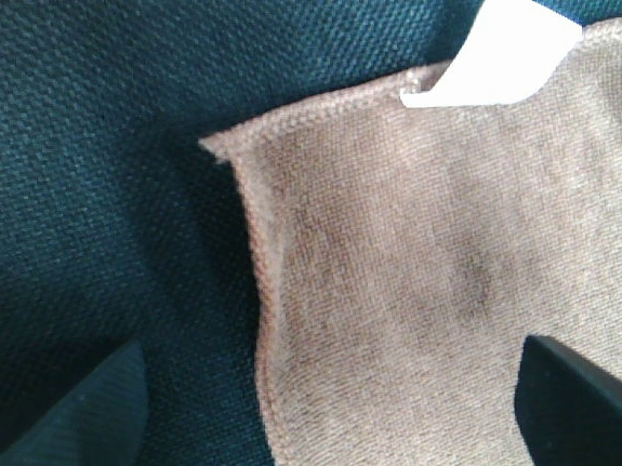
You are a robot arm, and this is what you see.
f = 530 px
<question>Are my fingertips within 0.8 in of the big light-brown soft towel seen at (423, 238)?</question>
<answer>No</answer>
